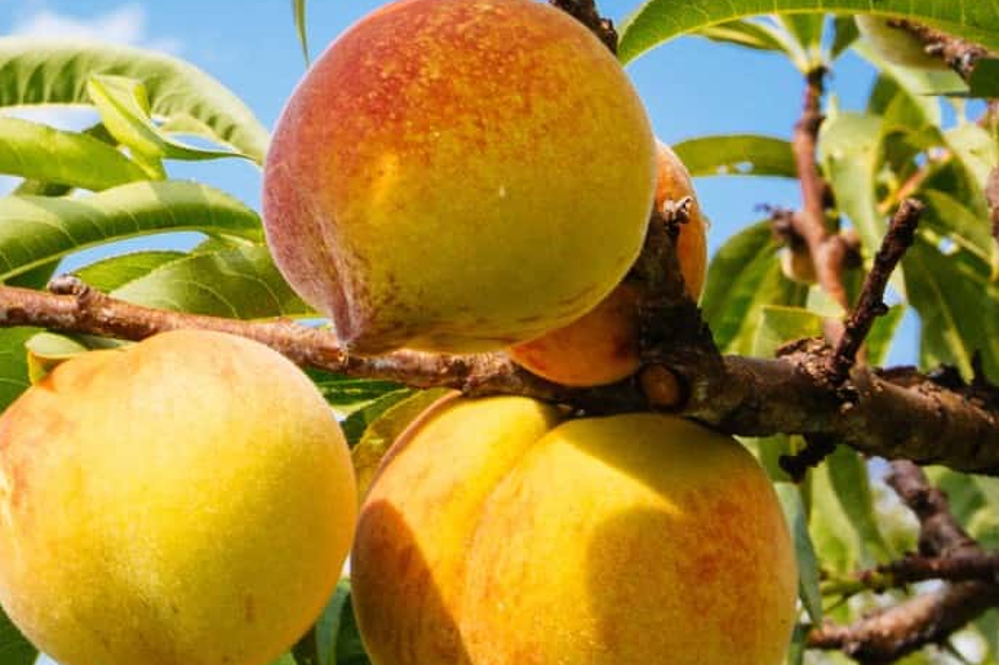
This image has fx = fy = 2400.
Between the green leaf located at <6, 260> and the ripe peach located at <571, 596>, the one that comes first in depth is the ripe peach.
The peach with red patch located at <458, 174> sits 14.4 inches from the camera.
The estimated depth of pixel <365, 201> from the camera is 14.6 inches.
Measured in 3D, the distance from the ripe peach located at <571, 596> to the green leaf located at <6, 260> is 5.3 inches.
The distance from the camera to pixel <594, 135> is 14.7 inches.
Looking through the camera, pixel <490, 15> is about 15.2 inches away.
